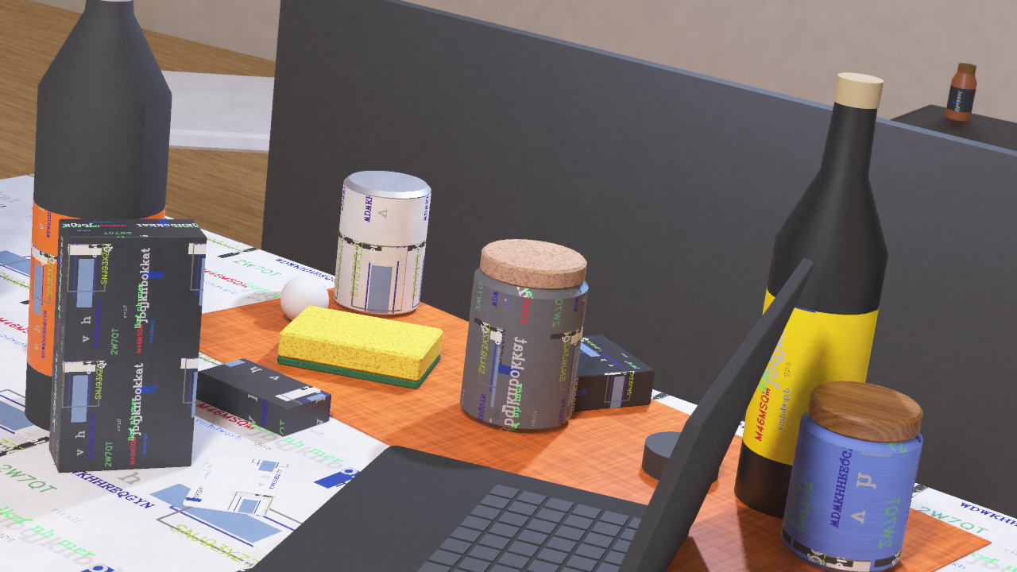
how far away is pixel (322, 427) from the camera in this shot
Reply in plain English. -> The range from the camera to pixel (322, 427) is 1.36 m.
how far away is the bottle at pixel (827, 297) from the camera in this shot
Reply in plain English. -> The range from the camera to the bottle at pixel (827, 297) is 1.25 m.
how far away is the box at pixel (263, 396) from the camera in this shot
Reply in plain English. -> The range from the camera to the box at pixel (263, 396) is 1.35 m.
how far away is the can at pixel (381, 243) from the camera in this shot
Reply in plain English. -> The range from the camera to the can at pixel (381, 243) is 1.58 m.
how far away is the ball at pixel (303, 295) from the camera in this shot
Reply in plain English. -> The range from the camera to the ball at pixel (303, 295) is 1.55 m.
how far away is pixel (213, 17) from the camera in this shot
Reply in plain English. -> The range from the camera to pixel (213, 17) is 5.77 m.
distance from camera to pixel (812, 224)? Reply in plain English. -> The distance between the camera and pixel (812, 224) comes out to 1.25 m.
